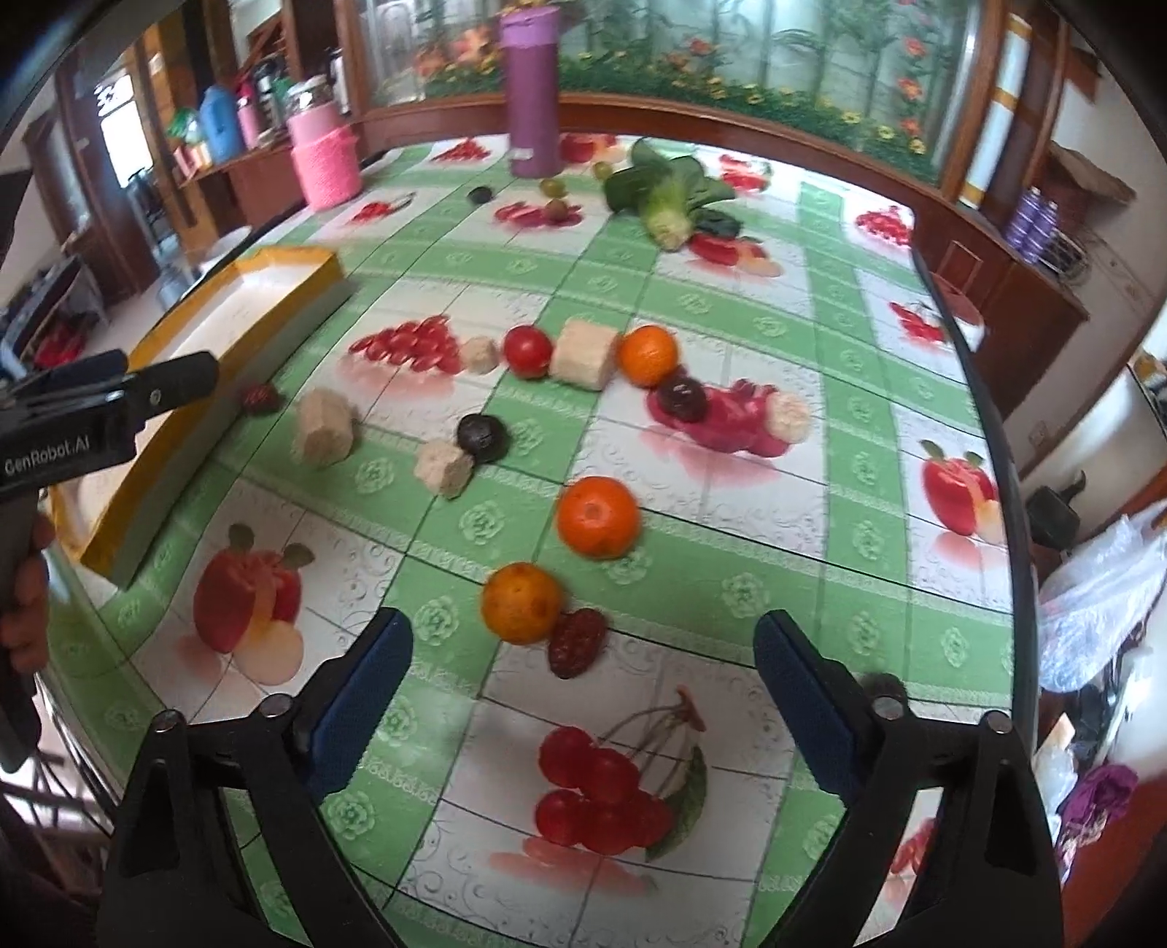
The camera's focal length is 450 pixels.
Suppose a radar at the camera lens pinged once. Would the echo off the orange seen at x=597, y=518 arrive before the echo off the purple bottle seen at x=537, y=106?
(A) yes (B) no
A
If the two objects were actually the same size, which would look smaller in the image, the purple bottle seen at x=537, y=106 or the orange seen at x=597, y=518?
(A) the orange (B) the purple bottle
B
